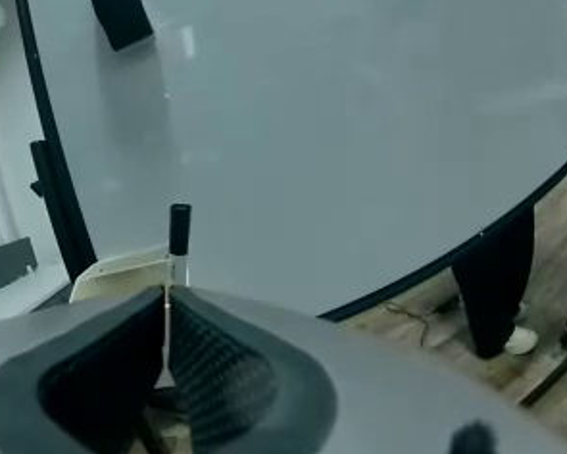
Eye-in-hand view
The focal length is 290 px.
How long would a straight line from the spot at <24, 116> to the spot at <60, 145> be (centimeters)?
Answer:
My estimate is 225.9 centimeters.
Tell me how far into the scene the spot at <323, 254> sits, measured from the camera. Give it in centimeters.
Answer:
The spot at <323, 254> sits about 36.1 centimeters away.
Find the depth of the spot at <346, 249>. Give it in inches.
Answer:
Roughly 14.4 inches.
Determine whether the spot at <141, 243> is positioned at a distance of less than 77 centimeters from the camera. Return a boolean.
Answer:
True
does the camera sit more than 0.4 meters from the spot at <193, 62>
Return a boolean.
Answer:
False
